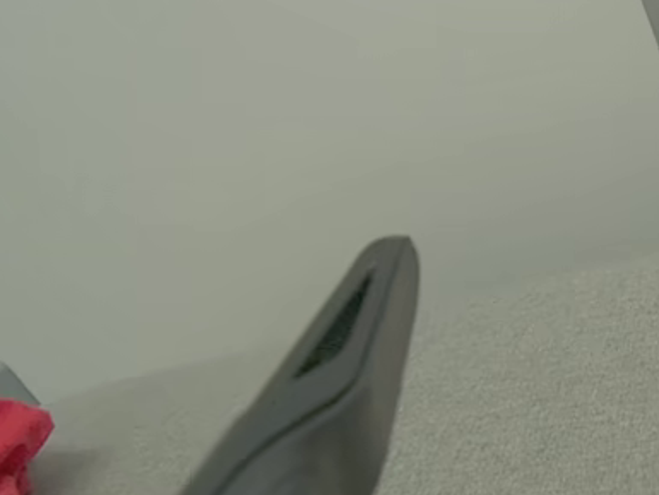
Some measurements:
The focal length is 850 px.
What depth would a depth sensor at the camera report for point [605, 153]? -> I'd estimate 0.724 m.
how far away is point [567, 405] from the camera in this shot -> Around 0.338 m.
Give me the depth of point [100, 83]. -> Roughly 0.919 m from the viewpoint.
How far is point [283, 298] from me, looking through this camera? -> That's 0.984 m.
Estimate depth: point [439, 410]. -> 0.385 m, roughly.
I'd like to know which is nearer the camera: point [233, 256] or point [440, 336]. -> Point [440, 336] is the nearer one.
